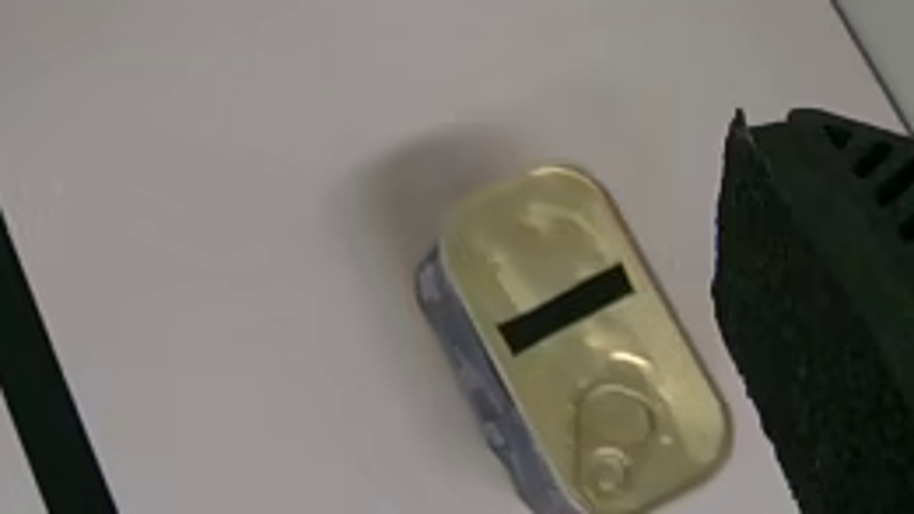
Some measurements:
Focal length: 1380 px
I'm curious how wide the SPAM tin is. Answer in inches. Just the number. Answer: 2.5
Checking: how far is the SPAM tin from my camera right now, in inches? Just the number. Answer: 15.5
